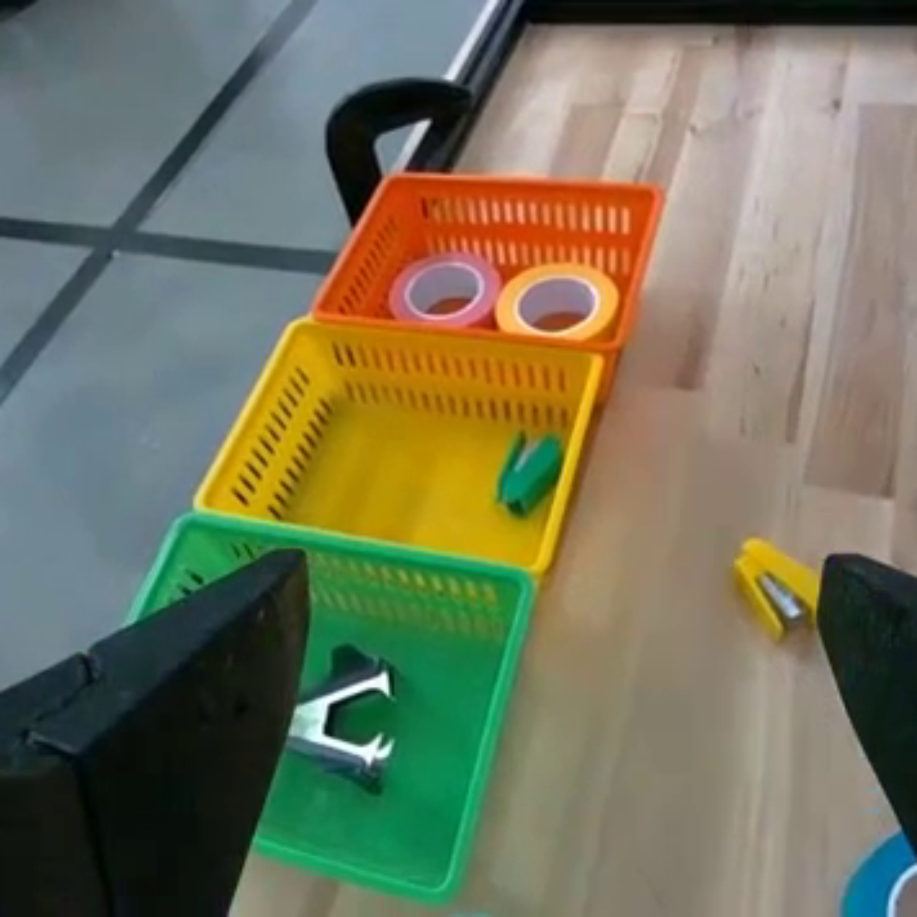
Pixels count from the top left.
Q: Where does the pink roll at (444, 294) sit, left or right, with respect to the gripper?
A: Left
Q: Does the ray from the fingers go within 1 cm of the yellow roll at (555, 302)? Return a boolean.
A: False
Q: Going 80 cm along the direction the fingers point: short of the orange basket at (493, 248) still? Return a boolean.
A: False
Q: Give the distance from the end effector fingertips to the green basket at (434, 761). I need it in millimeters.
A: 238 mm
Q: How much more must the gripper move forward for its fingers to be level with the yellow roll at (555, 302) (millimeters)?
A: 342 mm
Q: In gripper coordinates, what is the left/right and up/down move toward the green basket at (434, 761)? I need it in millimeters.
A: 34 mm left / 165 mm down
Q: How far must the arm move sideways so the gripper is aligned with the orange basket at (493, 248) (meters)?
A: 0.011 m left
